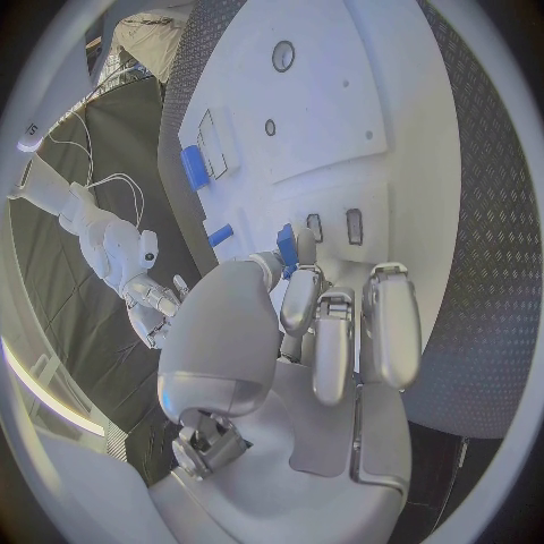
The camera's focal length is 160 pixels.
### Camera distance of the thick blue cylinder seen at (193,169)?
20.7 centimetres

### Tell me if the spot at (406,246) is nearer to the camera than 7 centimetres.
nope

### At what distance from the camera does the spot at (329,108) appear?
7.6 centimetres

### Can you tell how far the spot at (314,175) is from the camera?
11.7 centimetres

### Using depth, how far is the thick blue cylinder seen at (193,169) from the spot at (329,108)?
21.8 centimetres

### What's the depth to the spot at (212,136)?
15.0 centimetres

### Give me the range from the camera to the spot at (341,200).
10.4 centimetres

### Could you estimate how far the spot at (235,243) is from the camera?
24.6 centimetres

